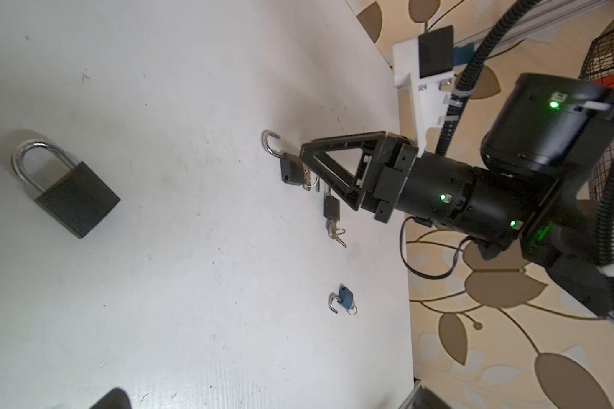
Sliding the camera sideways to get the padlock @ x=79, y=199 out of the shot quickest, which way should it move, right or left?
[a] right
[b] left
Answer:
a
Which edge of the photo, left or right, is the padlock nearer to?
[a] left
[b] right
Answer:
a
